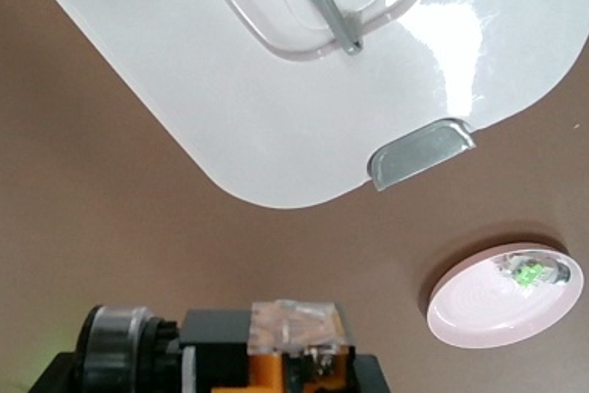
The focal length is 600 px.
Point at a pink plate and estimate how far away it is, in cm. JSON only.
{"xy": [506, 293], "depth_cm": 71.1}
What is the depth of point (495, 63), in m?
0.33
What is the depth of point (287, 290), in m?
0.69
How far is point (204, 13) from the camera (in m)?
0.30
